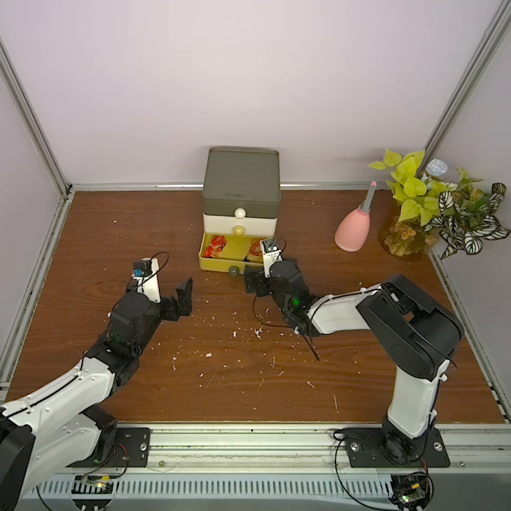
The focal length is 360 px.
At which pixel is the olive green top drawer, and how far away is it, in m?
(255, 200), 0.924 m
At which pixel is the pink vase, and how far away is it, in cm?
(352, 233), 103.1 cm
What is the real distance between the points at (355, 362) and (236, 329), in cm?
29.2
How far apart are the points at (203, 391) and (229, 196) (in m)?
0.467
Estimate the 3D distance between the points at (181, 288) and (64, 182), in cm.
71.6
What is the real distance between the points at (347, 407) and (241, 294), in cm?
35.7
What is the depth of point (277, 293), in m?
0.785
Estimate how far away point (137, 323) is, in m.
0.647
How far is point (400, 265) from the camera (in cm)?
104.5
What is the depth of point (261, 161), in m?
1.009
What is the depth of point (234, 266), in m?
0.993
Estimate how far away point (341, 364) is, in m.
0.861
